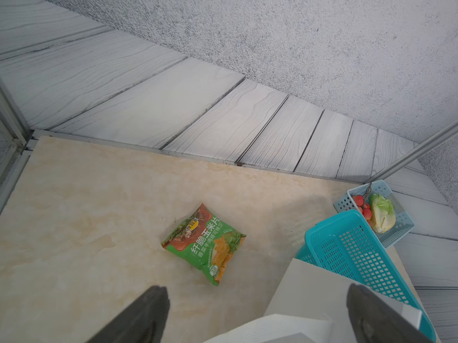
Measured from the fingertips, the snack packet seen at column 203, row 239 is 34.1 centimeters away.
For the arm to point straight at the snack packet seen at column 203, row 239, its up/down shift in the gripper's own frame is 20.3 centimeters down.
